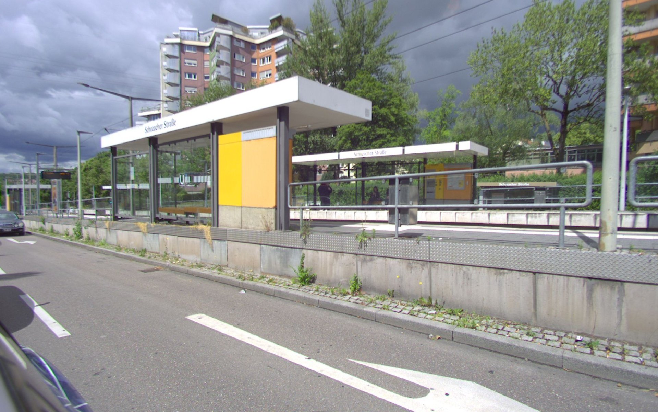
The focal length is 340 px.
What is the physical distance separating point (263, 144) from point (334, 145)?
98.8ft

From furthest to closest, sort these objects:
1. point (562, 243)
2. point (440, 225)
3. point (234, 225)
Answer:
1. point (234, 225)
2. point (440, 225)
3. point (562, 243)

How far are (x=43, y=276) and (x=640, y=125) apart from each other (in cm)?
4605

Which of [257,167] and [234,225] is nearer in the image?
[257,167]

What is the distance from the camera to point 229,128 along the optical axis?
29.0ft

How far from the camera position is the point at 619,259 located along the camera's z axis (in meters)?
3.24

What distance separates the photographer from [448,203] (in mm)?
4387

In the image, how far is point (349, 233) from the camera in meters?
5.76

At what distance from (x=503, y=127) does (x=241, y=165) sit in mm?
37440

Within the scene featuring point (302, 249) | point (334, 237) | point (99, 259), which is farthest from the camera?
point (99, 259)

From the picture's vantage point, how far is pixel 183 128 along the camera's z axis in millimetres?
8777

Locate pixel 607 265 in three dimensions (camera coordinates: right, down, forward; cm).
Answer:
(272, 56, 328)

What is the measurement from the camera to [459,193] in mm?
14954

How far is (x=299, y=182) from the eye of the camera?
6182 millimetres

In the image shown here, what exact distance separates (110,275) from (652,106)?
36345mm

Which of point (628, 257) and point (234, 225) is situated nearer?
point (628, 257)

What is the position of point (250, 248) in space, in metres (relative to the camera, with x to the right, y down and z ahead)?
(-1.51, 0.86, 7.03)

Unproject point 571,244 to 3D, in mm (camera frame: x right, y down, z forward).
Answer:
(2608, 409, 3598)

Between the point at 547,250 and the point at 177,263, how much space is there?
771cm

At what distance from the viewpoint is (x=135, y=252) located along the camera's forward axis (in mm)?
10558

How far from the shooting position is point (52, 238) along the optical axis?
17.0 meters

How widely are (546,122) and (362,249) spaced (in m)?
27.8

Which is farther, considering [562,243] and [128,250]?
[128,250]
